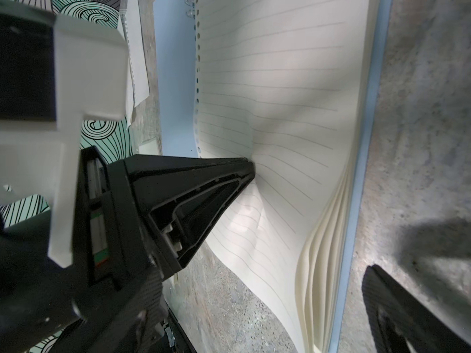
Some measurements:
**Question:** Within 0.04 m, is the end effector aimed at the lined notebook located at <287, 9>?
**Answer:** No

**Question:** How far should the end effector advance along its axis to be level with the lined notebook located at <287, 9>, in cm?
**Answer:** Estimated 8.6 cm.

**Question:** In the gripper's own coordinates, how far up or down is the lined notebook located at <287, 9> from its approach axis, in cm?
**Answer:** It's 9.8 cm up.

